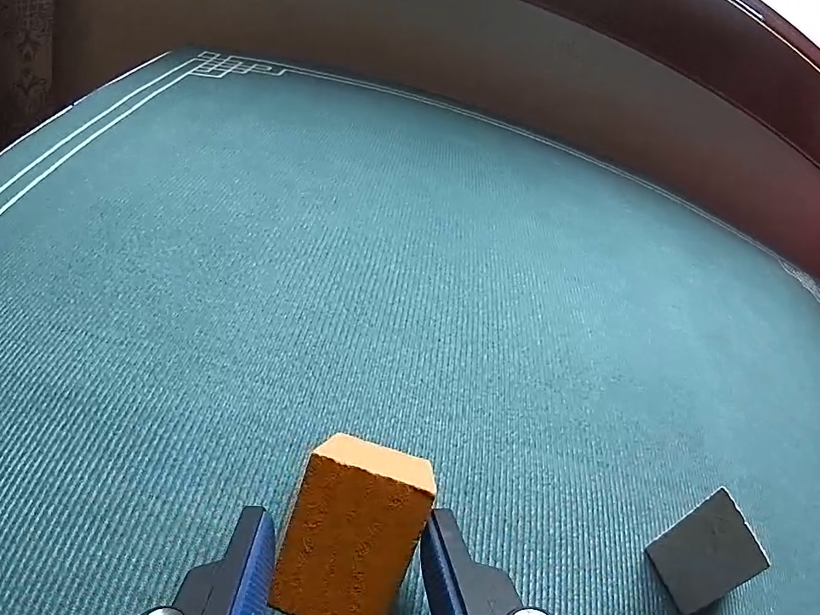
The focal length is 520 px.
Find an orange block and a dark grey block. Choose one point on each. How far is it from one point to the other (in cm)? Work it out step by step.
Orange block: at (356, 545), depth ≈ 11.5 cm
Dark grey block: at (707, 551), depth ≈ 12.7 cm
Offset in the image plane ≈ 11.1 cm
Depth offset = 12.7 − 11.5 = 1.2 cm
Distance = √(offset in the image plane² + depth offset²) = √(11.1² + 1.2²) = 11.2 cm
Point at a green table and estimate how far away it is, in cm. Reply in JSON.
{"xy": [259, 286], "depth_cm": 19.7}
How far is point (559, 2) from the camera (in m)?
0.383
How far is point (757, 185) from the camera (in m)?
0.444
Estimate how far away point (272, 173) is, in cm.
26.0
